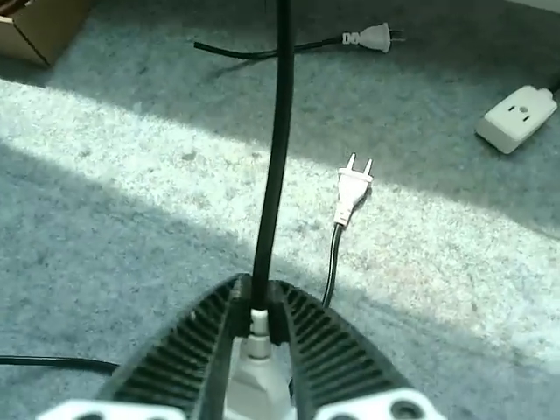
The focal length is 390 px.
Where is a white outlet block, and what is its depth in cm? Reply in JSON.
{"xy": [516, 118], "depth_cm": 27.3}
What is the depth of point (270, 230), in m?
0.127
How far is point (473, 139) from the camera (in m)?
0.292
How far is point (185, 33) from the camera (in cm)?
36.3
